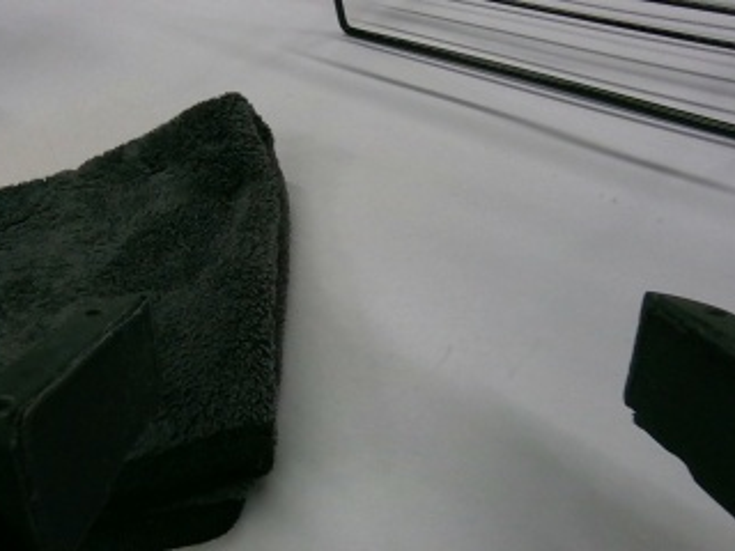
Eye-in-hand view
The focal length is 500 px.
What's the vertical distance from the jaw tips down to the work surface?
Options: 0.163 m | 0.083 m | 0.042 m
0.042 m
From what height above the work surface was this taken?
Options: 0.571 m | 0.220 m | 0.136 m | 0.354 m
0.136 m
